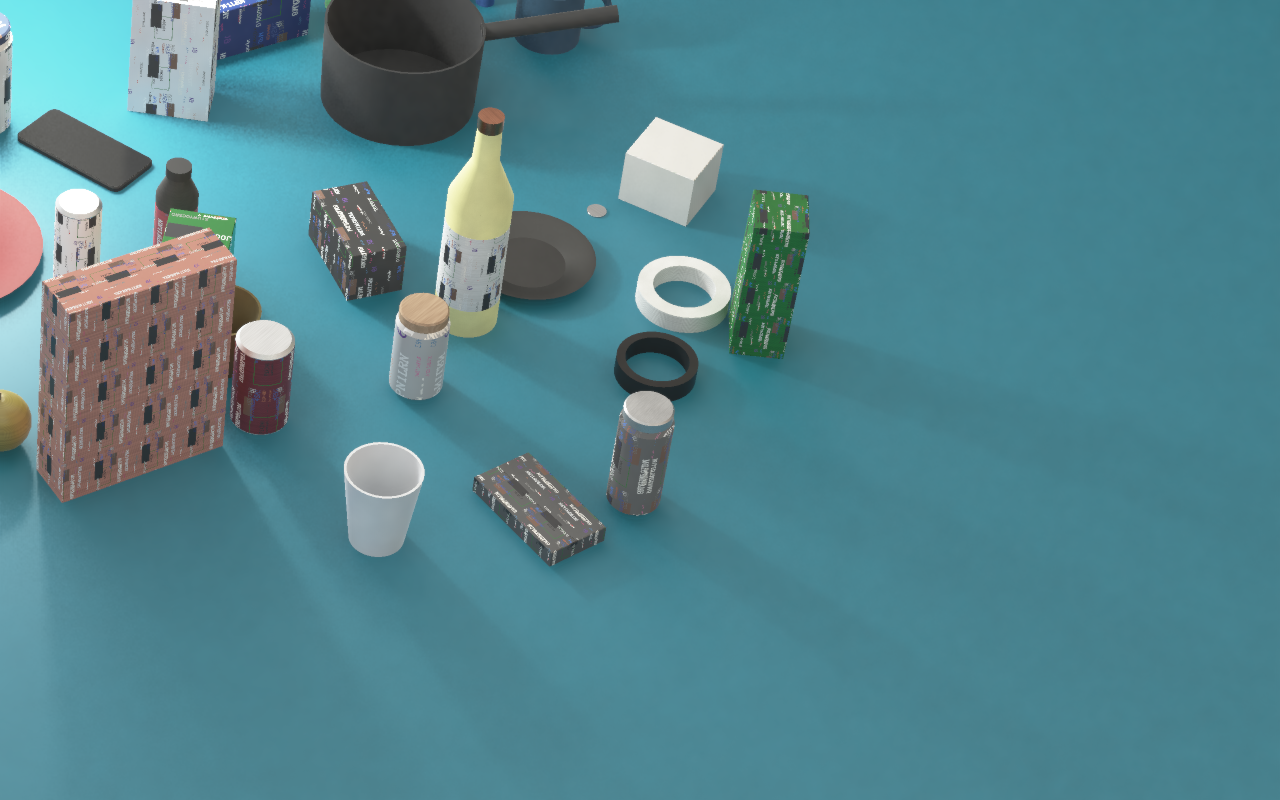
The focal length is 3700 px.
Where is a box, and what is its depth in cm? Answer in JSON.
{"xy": [539, 509], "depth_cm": 410.6}
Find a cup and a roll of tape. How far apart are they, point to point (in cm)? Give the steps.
Cup: at (381, 496), depth ~ 397.3 cm
Roll of tape: at (660, 347), depth ~ 435.3 cm
Gap in the image plane ~ 34.4 cm
Depth gap = 435.3 - 397.3 = 38.0 cm
Distance = sqrt(gap in the image plane**2 + depth gap**2) = sqrt(34.4**2 + 38.0**2) = 51.3 cm
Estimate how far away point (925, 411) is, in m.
4.346
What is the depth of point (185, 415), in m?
4.074
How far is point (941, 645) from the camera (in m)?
4.064
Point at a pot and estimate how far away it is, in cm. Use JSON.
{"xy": [416, 63], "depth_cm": 470.1}
